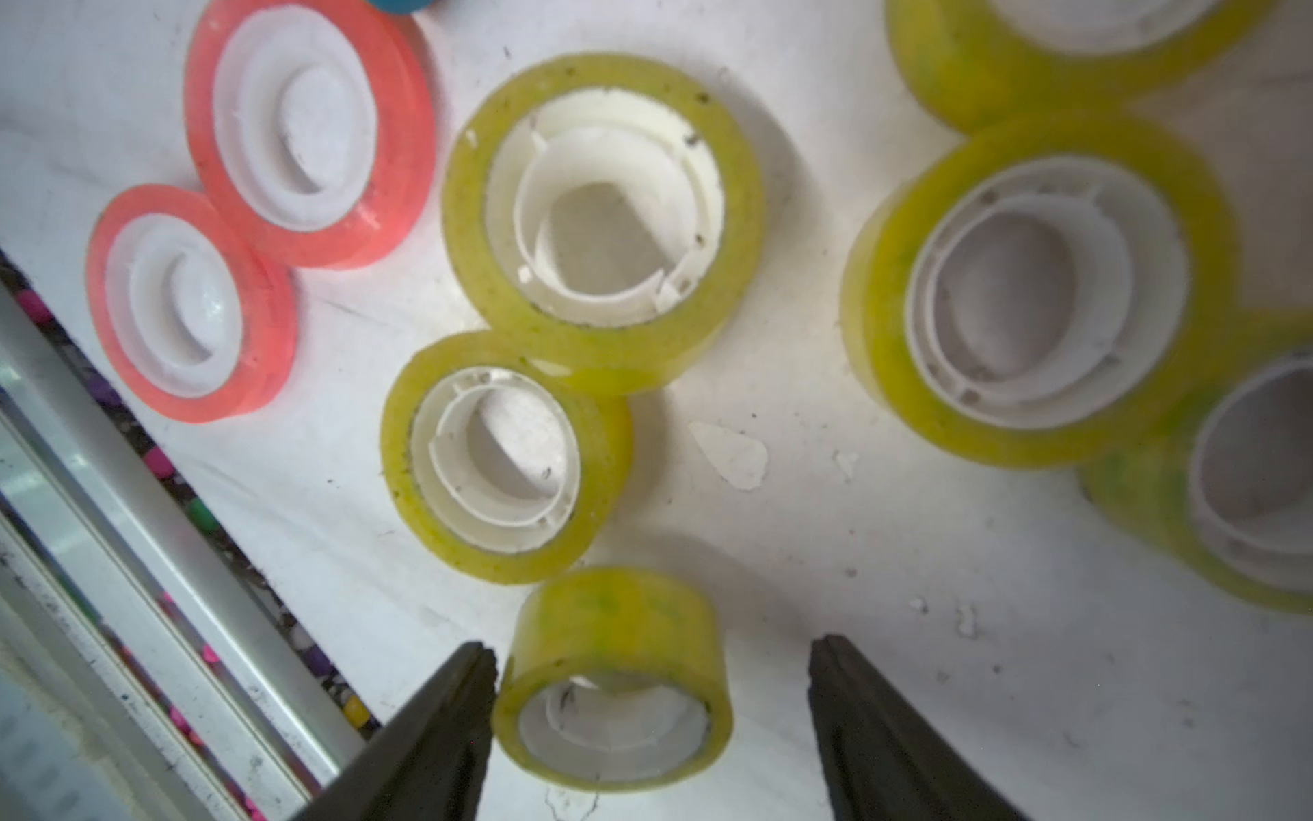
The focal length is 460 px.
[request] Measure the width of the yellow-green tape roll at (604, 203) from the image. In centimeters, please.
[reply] around 4.9 cm
